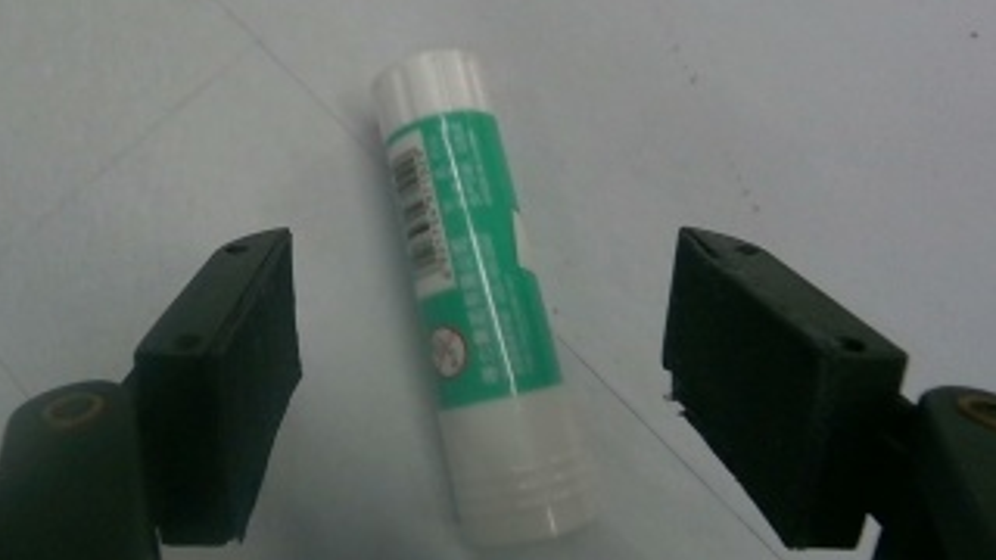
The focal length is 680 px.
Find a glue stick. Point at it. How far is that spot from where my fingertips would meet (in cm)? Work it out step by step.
Where the fingertips would meet: at (475, 278), depth ≈ 11.2 cm
Glue stick: at (480, 300), depth ≈ 12.9 cm
Forward = object depth − fingertip depth = 12.9 − 11.2 = 1.7 cm
Right of the fingertips ≈ 0.2 cm
Down from the fingertips ≈ 0.5 cm
Straight-line distance = √(forward² + right² + down²) = √(1.7² + 0.2² + 0.5²) = 1.8 cm
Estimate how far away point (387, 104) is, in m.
0.143
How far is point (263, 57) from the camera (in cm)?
16.6
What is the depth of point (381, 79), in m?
0.145
